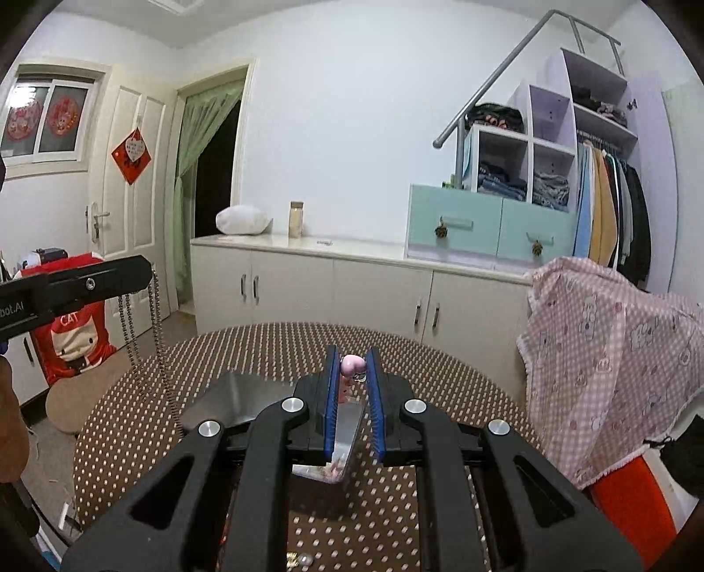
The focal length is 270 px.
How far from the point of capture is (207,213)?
2.12 metres

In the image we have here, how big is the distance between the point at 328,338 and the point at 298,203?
1.05m

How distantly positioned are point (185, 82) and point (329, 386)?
2.57m

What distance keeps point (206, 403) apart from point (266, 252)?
95.1 centimetres

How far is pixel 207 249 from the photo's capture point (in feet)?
3.79

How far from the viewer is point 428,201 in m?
0.97

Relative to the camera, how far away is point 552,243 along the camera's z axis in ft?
2.84

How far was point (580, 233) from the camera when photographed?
786mm

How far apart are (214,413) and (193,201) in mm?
2588

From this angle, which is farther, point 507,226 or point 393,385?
point 507,226

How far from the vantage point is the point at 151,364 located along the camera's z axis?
1.058 ft

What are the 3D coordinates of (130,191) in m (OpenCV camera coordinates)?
(-1.547, -0.670, 1.349)

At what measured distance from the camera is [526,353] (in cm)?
86.9

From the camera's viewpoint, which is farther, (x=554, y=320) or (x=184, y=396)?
(x=554, y=320)

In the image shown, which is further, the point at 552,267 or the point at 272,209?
the point at 272,209

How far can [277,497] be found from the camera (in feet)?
0.15

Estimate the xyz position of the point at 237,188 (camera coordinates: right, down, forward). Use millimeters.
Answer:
(-732, -637, 1561)

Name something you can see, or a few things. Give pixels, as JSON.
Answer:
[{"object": "pearl bead", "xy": [305, 559]}, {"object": "chain", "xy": [158, 343]}]
